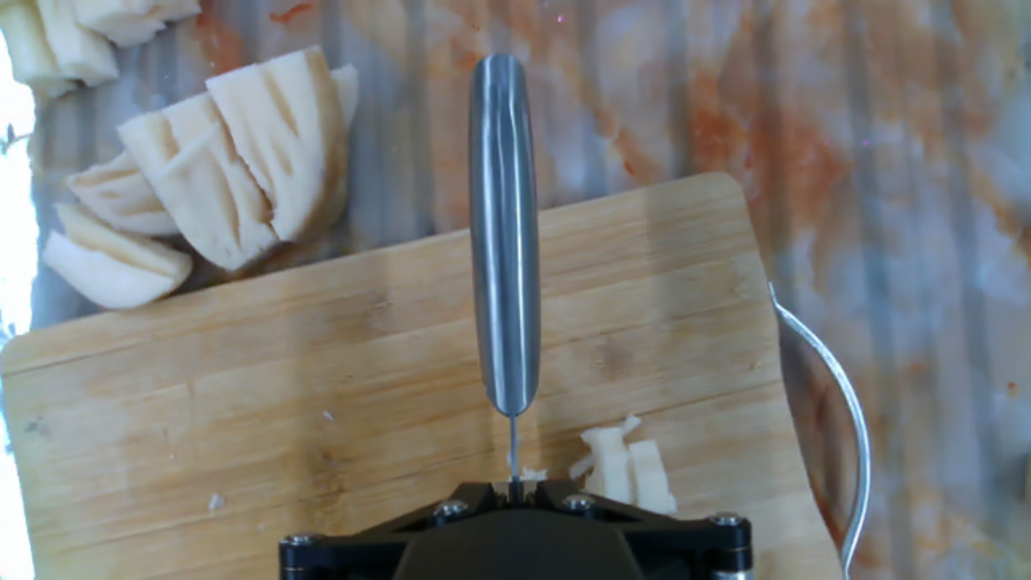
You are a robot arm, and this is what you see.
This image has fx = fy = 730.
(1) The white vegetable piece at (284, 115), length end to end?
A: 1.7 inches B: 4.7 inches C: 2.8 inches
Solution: C
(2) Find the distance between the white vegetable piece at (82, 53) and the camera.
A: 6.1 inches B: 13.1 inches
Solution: B
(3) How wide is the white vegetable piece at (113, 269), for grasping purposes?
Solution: 1.3 inches
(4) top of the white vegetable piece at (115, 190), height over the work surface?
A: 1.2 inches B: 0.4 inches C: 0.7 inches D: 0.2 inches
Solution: A
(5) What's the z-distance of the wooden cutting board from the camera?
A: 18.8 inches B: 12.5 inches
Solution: B
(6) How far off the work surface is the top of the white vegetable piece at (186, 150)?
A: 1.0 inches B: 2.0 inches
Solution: B
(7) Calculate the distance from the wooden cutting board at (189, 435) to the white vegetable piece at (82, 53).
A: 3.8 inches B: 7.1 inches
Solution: B
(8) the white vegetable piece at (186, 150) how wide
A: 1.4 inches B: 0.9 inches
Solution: A
